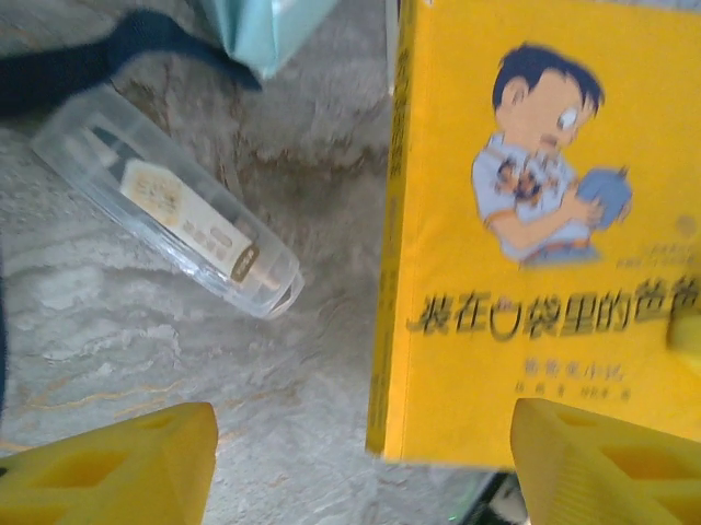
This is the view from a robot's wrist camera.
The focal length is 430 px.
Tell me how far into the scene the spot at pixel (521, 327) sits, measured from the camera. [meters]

0.162 meters.

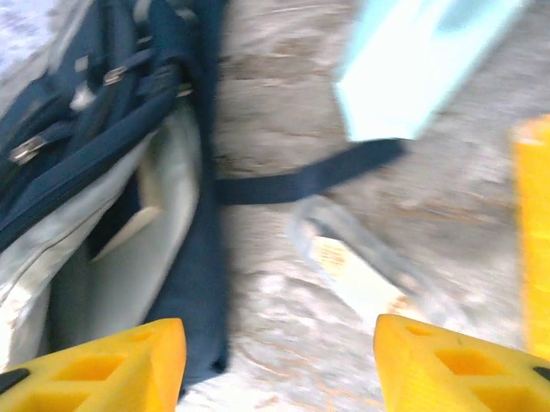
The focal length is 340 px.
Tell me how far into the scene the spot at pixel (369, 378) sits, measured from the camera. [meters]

0.228 meters.

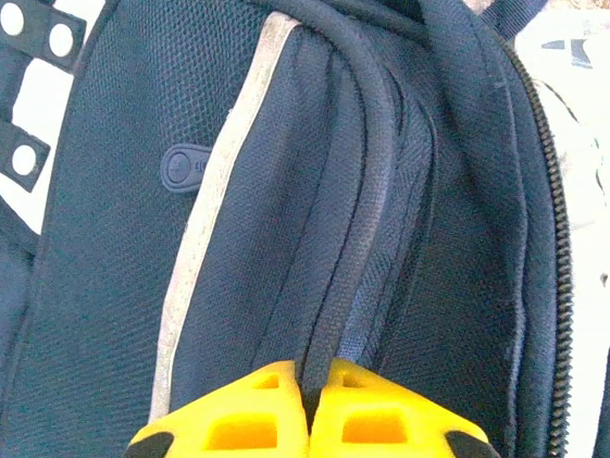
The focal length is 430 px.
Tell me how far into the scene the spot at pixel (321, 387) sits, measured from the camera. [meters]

0.077 meters.

